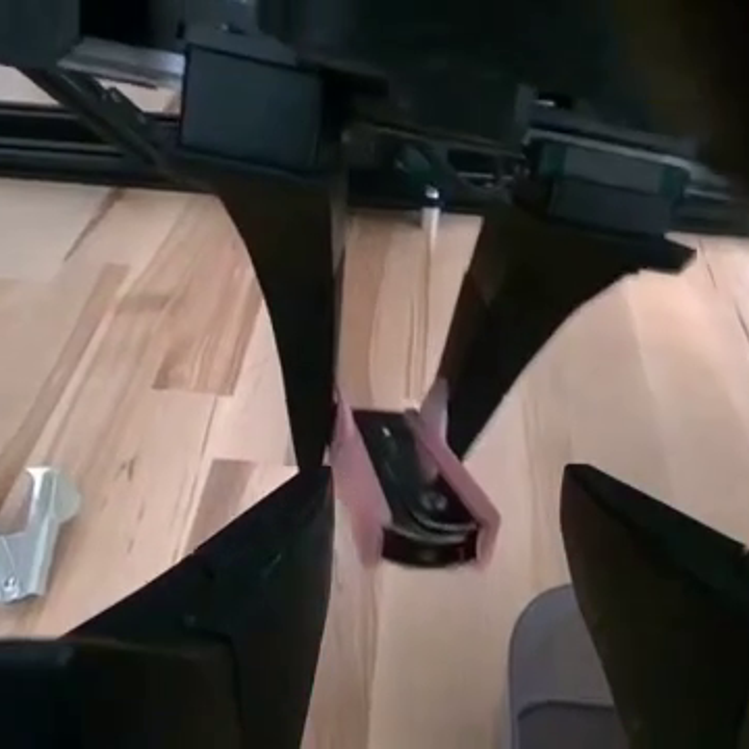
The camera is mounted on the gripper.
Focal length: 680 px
lateral correction for the silver stapler remover: left
the silver stapler remover vertical alignment error from the gripper's centerline, hand camera (m; count up as positive): -0.109
the silver stapler remover forward offset from the jaw tips along the gripper's axis (m): 0.135
